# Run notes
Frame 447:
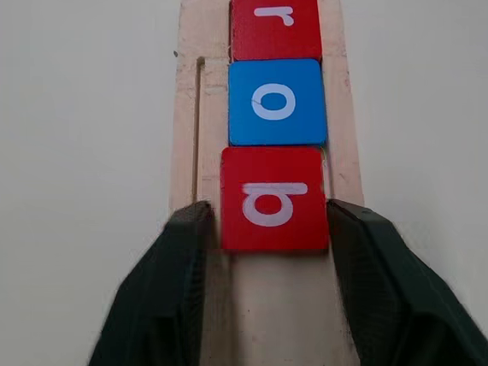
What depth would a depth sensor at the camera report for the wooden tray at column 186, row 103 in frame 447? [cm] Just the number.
11.0

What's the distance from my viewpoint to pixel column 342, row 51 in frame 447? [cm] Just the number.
11.6

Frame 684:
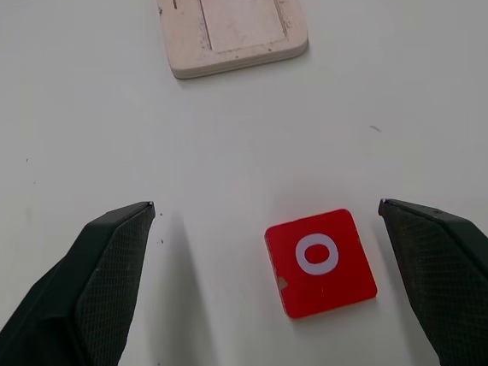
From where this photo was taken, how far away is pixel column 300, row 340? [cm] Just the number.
12.1

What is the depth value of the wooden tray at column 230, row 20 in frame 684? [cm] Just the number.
16.6

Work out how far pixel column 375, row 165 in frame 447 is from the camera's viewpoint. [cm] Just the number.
11.3

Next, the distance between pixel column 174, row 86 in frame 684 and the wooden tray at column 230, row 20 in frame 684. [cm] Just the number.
4.4

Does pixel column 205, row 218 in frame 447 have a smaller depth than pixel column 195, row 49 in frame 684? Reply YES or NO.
YES.

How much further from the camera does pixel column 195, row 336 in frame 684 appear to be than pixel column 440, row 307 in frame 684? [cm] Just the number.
4.8

